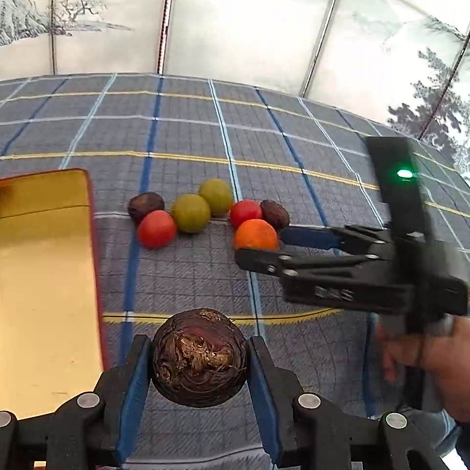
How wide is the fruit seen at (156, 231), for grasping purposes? Close to 3.4 cm.
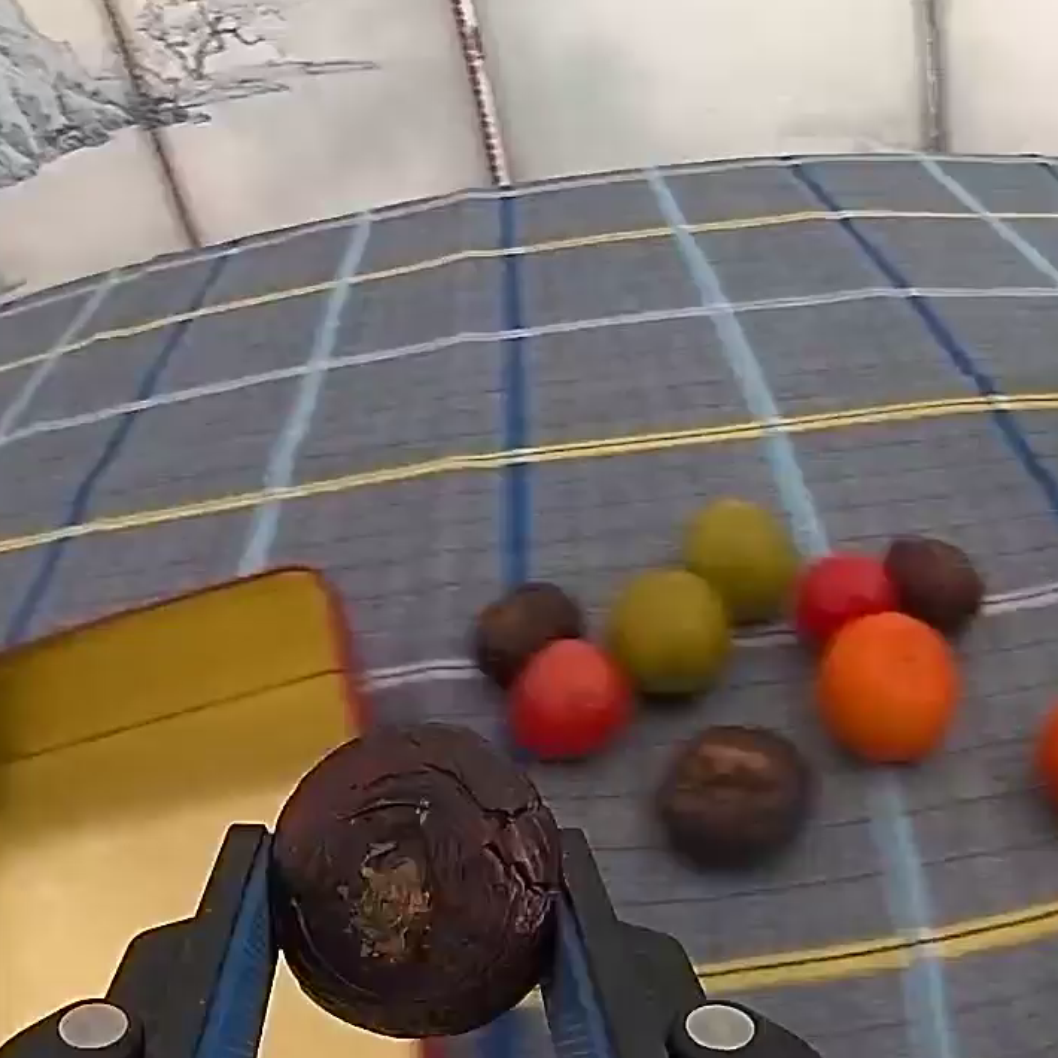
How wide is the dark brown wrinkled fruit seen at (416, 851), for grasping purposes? Close to 3.5 cm.
